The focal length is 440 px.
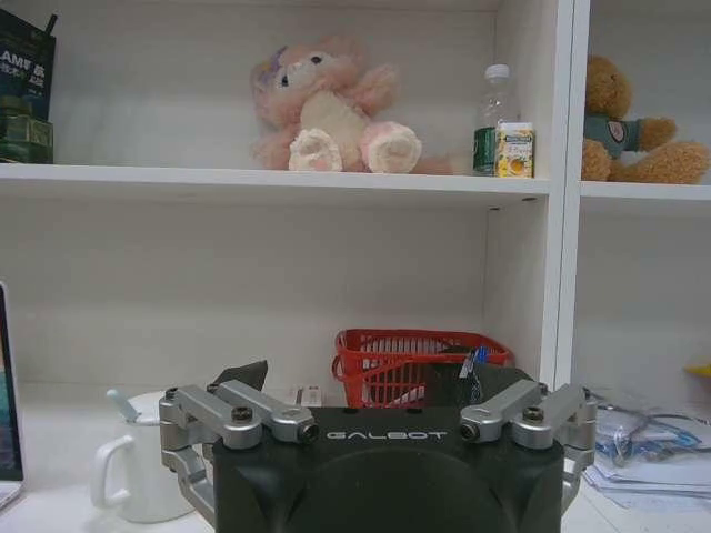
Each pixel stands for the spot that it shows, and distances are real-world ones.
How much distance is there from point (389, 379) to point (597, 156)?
0.396 meters

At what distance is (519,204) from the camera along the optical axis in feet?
2.033

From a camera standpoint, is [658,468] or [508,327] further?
[508,327]

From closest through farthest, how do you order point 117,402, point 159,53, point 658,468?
point 117,402
point 658,468
point 159,53

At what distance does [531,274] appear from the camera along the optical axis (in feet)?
1.867

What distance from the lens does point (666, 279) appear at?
766mm

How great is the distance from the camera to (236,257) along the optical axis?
29.85 inches

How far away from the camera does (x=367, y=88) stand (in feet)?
2.099

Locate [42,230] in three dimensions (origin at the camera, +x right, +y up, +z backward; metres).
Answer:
(-0.539, 0.070, -0.756)

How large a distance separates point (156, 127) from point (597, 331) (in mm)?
855

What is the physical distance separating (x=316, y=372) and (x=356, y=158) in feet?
1.232

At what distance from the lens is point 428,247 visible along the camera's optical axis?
762 mm

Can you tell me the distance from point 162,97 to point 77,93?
0.150m

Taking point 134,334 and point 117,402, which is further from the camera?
point 134,334

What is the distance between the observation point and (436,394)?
52.2 centimetres

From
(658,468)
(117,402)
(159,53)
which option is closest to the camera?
(117,402)

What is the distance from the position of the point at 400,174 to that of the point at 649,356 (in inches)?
23.73

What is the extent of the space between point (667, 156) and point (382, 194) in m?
0.373

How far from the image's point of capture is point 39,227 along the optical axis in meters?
0.756

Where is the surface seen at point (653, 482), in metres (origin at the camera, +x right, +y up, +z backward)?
(0.331, -0.232, -0.471)

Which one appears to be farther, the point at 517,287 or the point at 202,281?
the point at 202,281

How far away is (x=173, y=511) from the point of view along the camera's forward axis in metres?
0.396

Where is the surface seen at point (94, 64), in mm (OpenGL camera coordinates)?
(-441, 355, -744)
